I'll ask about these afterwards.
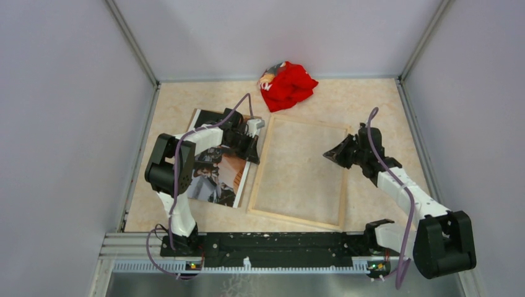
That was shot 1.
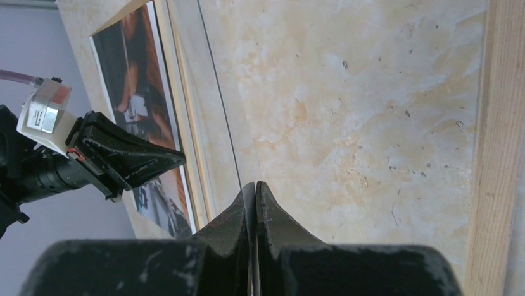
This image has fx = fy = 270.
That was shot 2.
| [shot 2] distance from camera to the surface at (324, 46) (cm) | 21 |
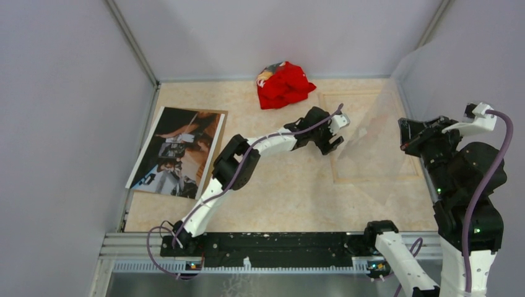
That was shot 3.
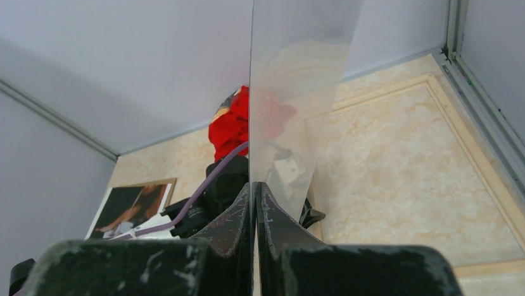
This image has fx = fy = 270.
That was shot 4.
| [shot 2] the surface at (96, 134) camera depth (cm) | 31 |
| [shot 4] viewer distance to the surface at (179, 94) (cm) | 87 |
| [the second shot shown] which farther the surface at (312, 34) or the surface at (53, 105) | surface at (53, 105) |
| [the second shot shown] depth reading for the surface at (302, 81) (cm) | 23 |
